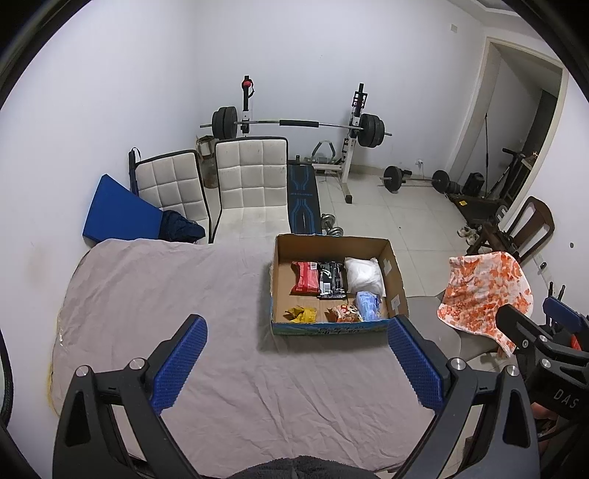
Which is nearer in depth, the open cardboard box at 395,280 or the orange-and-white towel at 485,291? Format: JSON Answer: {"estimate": "open cardboard box"}
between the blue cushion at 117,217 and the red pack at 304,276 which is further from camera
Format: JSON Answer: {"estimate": "blue cushion"}
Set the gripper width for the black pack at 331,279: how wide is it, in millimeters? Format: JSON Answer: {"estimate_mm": 69}
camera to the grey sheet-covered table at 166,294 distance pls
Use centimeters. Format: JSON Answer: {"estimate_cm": 61.1}
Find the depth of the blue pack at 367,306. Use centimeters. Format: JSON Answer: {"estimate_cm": 55.9}
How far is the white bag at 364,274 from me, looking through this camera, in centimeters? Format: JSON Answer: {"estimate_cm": 59.6}
